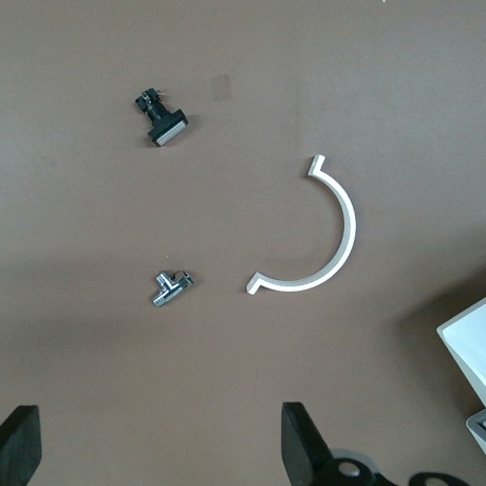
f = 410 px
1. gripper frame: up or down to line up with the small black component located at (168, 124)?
up
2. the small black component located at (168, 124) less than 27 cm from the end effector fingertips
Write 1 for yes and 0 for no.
0
